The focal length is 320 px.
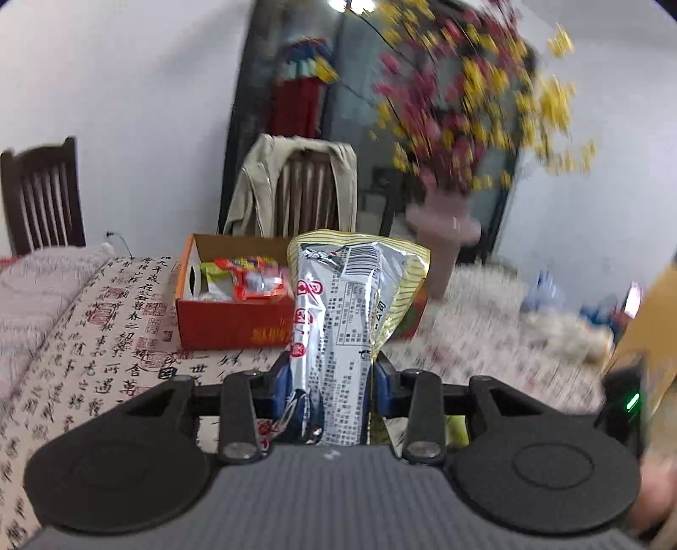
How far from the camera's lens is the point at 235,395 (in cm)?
8.3

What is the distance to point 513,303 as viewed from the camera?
24.84 inches

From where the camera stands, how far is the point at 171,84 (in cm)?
128.8

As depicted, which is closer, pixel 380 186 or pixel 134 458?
pixel 134 458

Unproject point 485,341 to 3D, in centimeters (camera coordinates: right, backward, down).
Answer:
(25.1, -47.4, 10.1)

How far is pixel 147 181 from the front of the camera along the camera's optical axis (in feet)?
4.745

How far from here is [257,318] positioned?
1.143ft

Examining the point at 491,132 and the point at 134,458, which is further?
the point at 491,132

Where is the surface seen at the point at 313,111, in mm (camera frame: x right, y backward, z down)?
(-88, -1257, -749)

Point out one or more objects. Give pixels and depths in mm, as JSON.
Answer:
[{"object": "beige jacket", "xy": [264, 180], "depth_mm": 1120}, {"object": "red cardboard box", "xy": [231, 326], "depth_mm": 343}]

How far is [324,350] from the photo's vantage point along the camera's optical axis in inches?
4.89

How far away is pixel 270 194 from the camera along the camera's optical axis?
3.798 feet

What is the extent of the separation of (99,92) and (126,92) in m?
0.155

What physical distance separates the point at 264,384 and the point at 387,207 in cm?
216.8

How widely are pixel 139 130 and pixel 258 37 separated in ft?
2.795

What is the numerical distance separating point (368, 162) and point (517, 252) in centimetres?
156.9

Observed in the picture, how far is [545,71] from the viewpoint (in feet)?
6.177

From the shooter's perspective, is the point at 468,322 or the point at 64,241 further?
the point at 64,241
